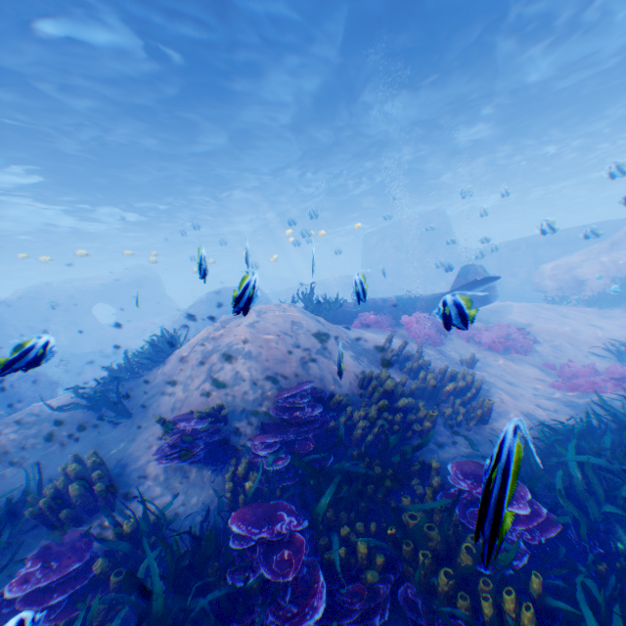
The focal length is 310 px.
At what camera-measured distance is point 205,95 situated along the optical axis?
13.0 metres

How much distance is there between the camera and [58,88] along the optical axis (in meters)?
11.6

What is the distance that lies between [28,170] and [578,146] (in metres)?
36.7

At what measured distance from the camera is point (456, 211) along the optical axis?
133 feet

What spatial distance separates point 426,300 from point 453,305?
10198mm

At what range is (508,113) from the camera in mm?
17766

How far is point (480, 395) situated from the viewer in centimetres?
801

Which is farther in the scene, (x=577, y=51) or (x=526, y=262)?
(x=526, y=262)

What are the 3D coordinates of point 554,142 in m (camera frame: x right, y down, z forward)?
(17.42, -12.33, 22.61)

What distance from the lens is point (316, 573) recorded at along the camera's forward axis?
370 cm

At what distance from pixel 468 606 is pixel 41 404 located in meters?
11.2

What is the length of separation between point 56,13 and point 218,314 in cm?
1509

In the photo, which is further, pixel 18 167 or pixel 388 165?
pixel 388 165

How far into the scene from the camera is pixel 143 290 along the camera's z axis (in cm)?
3262

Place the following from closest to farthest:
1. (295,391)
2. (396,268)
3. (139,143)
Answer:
1. (295,391)
2. (139,143)
3. (396,268)

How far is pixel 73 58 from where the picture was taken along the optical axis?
34.0 ft

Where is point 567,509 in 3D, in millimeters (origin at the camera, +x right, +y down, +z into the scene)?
(3479, 2678, 4273)

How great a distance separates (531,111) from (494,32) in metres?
8.33

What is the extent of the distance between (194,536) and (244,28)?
44.3 ft

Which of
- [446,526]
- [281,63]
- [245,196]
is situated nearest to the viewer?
[446,526]

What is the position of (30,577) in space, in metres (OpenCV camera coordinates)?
(-3.34, 3.13, 3.71)

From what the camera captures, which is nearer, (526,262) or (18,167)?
(18,167)

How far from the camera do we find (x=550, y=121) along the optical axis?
19391 millimetres
